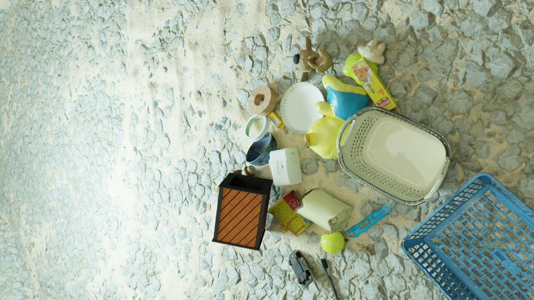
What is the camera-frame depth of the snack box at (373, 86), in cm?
95.9
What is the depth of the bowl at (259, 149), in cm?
117.2
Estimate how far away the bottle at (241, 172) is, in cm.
124.5
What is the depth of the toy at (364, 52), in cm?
98.7
